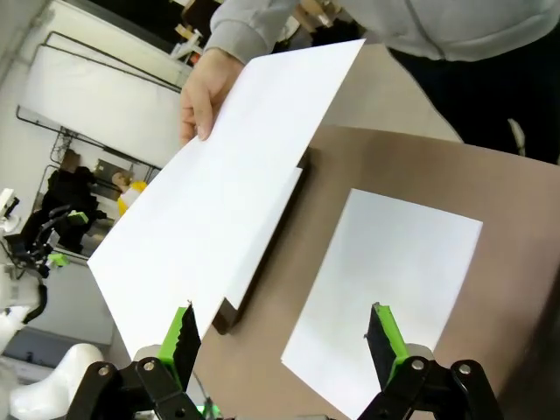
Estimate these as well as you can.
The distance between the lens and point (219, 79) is 12.7 in.
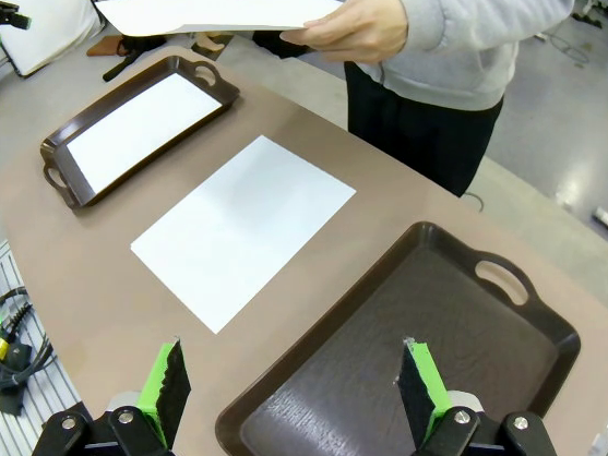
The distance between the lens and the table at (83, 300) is 20.9 in.
